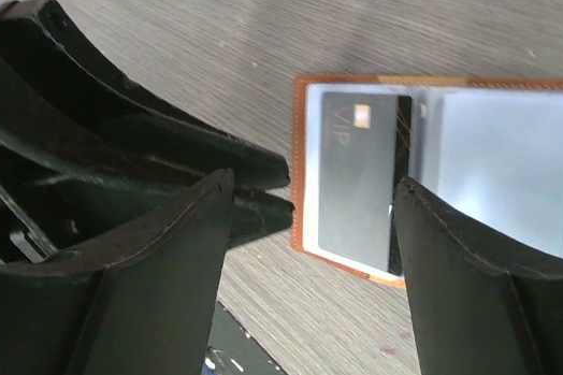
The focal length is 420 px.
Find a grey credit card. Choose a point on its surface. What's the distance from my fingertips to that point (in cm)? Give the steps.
Where the fingertips would meet: pixel (311, 183), depth ~ 14.9 cm
Grey credit card: pixel (366, 127), depth ~ 20.7 cm
Ahead = object depth - fingertip depth = 20.7 - 14.9 = 5.8 cm
Right of the fingertips ~ 2.6 cm
Down from the fingertips ~ -2.1 cm
Straight-line distance = sqrt(ahead**2 + right**2 + down**2) = sqrt(5.8**2 + 2.6**2 + (-2.1)**2) = 6.7 cm
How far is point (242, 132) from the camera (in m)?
0.276
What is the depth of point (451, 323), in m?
0.083
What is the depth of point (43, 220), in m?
0.132
